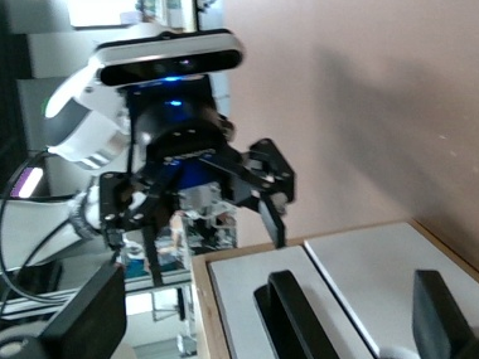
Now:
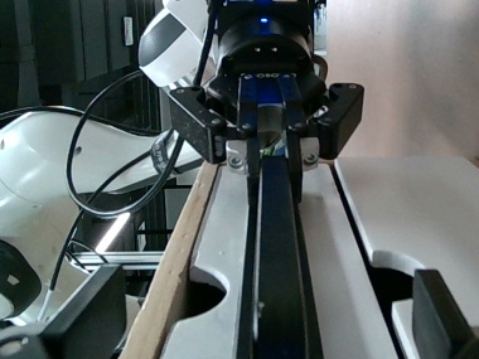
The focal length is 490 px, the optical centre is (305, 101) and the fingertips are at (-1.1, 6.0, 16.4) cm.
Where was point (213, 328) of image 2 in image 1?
out of view
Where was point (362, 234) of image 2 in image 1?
[362, 329]
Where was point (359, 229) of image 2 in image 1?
[358, 324]
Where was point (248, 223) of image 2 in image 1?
[271, 336]
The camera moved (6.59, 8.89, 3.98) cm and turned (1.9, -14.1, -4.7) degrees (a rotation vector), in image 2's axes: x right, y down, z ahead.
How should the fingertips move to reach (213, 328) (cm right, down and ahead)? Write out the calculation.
Match in image 1: out of view, so can't triangulate
Estimated depth: about 16.9 cm
Right of the camera = (x - centre x) * depth / focal length = (213 - 305) * 16.9 / 490 = -3.2 cm
Down from the camera = (y - centre y) * depth / focal length = (328 - 101) * 16.9 / 490 = 7.8 cm
Offset = (right, down, depth) - fingertips = (-3.2, 7.8, 16.9) - (-1.1, 6.0, 16.4) = (-2.1, 1.8, 0.5) cm
Between the fingers? no
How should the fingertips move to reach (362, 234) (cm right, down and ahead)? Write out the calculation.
Match in image 1: (362, 329)
Lens distortion: small
Corrected for the turn = (362, 329) rotated by (-1.9, 14.1, 4.7) degrees = (471, 372)
Parallax in y = 372 - 234 = 138 px
Pixels from centre = 372 - 101 = 271 px
Depth = (focal length * move down - pixels from centre * move ahead) / parallax = (490 * 8.89 - 271 * 3.98) / 138 = (4356.1 - 1078.58) / 138 = 3277.52 / 138 = 23.8 cm
Right of the camera = (x - centre x) * depth / focal length = (362 - 305) * 23.8 / 490 = 2.8 cm
Down from the camera = (y - centre y) * depth / focal length = (234 - 101) * 23.8 / 490 = 6.5 cm
Offset = (right, down, depth) - fingertips = (2.8, 6.5, 23.8) - (-1.1, 6.0, 16.4) = (3.9, 0.5, 7.4) cm
Between the fingers? no
